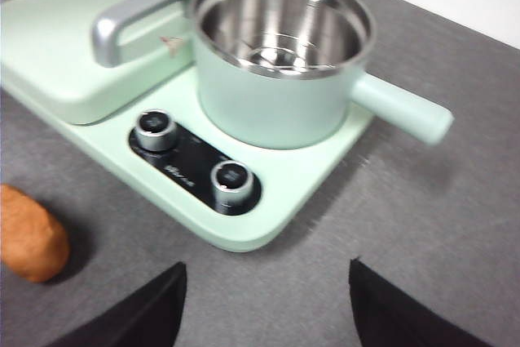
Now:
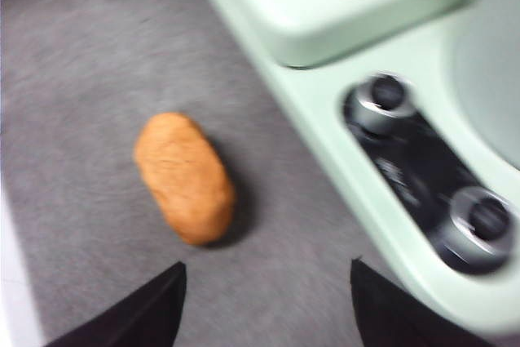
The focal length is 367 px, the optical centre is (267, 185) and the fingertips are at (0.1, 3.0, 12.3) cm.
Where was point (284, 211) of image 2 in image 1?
[114, 232]
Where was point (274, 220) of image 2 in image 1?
[108, 241]
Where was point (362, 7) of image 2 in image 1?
[125, 71]
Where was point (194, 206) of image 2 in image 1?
[28, 244]
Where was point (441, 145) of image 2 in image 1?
[206, 146]
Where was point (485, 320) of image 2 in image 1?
[258, 233]
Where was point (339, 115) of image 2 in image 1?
[131, 147]
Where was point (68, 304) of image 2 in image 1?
out of view
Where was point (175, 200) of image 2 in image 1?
[10, 246]
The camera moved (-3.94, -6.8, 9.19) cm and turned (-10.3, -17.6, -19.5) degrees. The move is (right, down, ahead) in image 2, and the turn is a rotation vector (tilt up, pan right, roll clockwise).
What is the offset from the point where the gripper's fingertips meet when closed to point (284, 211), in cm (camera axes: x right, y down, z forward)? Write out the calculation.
Same point in image 1: (114, 232)
Lens distortion: small
With the camera's turn undone = (114, 232) rotated by (10.3, 17.6, 19.5) degrees = (237, 134)
Parallax in y = 134 - 211 = -77 px
Pixels from centre = 134 - 185 = -51 px
Depth = (focal length * move down - pixels from centre * move ahead) / parallax = (367 * (-6.8) - (-51) * 9.19) / (-77) = (-2495.6 - (-468.69)) / (-77) = -2026.91 / (-77) = 26.3 cm
Right of the camera = (x - centre x) * depth / focal length = (284 - 267) * 26.3 / 367 = 1.2 cm
Down from the camera = (y - centre y) * depth / focal length = (211 - 185) * 26.3 / 367 = 1.9 cm
From the fingertips = (right, down, depth) - fingertips = (1.2, 1.9, 26.3) - (0.1, 3.0, 12.3) = (1.1, -1.1, 14.0) cm
Between the fingers? no
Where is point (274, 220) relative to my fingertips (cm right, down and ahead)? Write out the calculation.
Same point in image 1: (108, 241)
Lens distortion: small
With the camera's turn undone = (108, 241) rotated by (10.3, 17.6, 19.5) degrees = (230, 140)
Parallax in y = 140 - 220 = -80 px
Pixels from centre = 140 - 185 = -45 px
Depth = (focal length * move down - pixels from centre * move ahead) / parallax = (367 * (-6.8) - (-45) * 9.19) / (-80) = (-2495.6 - (-413.55)) / (-80) = -2082.05 / (-80) = 26.0 cm
Right of the camera = (x - centre x) * depth / focal length = (274 - 267) * 26.0 / 367 = 0.5 cm
Down from the camera = (y - centre y) * depth / focal length = (220 - 185) * 26.0 / 367 = 2.5 cm
From the fingertips = (right, down, depth) - fingertips = (0.5, 2.5, 26.0) - (0.1, 3.0, 12.3) = (0.4, -0.5, 13.7) cm
Between the fingers? no
